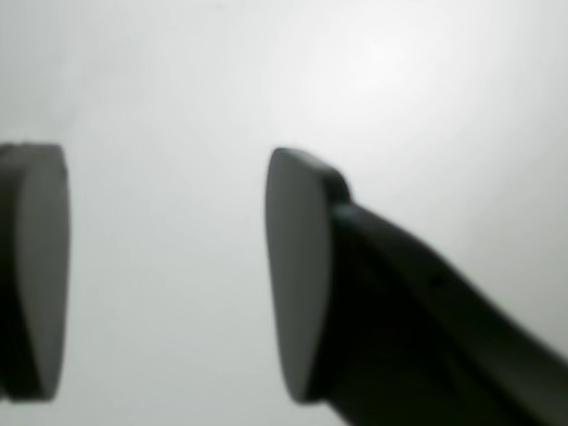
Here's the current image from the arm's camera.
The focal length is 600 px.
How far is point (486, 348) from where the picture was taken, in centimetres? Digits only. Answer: 7.0
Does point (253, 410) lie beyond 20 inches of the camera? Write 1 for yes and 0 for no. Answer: 0
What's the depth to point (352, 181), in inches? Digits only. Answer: 13.1
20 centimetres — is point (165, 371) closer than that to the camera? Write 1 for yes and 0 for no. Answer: 0
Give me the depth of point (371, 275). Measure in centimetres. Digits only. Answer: 8.5
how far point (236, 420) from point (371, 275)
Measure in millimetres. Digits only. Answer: 224
